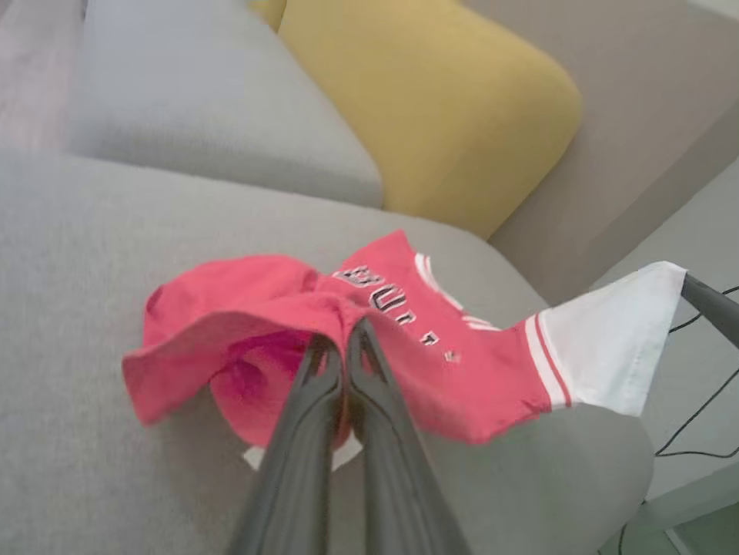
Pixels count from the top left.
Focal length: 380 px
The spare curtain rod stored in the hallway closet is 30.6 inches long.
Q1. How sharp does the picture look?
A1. The picture looks somewhat soft and hazy, without crisp fine detail.

Q2. Is the garment at 466,362 nearer the camera than point 235,271 is? Answer yes or no.
A2. no

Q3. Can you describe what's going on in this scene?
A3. A red garment with white trim is being held over a grey padded seat by a dark gripper in the foreground, while another dark tool at the right holds its white end. Yellow cushions rest behind it, and some thin black cables run along the right side.

Q4. The yellow cushion at 435,108 is how far from the camera? Measure in cm.
A4. 82.1

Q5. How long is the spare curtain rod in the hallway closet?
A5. The spare curtain rod is 30.6 inches long.

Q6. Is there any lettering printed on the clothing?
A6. Yes, there is.

